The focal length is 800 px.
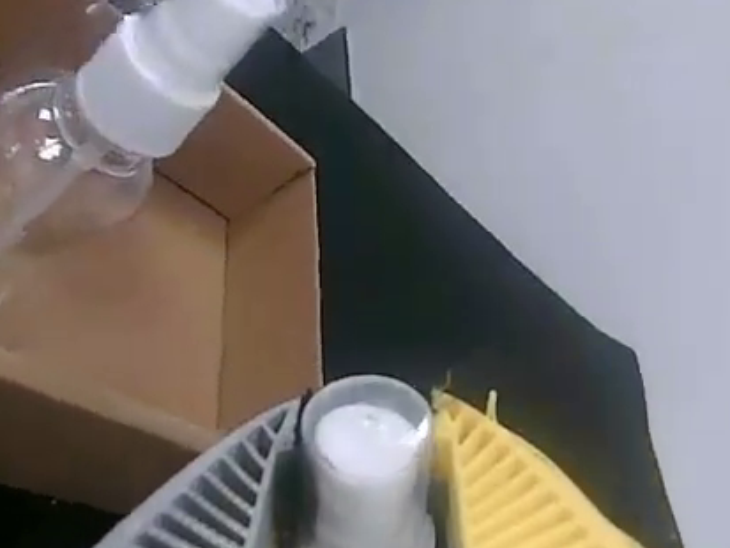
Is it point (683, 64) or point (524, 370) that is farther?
point (683, 64)

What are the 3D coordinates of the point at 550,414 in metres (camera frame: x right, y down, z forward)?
(0.133, 0.101, 0.566)

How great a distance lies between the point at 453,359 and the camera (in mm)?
489

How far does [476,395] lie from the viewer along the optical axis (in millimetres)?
489

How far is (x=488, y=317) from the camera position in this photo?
0.560 meters

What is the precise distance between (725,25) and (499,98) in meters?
0.307

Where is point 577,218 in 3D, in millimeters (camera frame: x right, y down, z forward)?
(257, -68, 961)

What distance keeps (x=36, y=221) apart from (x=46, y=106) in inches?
1.20

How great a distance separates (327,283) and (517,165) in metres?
0.680

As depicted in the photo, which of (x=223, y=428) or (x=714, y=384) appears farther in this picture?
(x=714, y=384)

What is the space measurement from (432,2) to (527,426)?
2.950 ft

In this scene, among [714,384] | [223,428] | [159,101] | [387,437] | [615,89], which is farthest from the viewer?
[615,89]

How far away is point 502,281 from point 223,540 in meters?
0.533

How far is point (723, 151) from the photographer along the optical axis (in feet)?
2.803

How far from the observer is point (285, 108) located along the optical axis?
0.471m

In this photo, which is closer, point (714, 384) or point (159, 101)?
point (159, 101)

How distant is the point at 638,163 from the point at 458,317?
1.646 ft

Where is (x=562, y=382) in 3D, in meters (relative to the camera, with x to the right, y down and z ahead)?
(0.155, 0.085, 0.616)

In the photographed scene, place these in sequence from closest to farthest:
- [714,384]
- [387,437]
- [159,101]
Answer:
1. [387,437]
2. [159,101]
3. [714,384]

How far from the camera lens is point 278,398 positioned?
285mm

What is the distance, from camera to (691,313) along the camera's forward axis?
0.830 metres

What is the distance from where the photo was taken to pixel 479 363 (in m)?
0.516

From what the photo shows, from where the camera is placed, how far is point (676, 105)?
35.83 inches
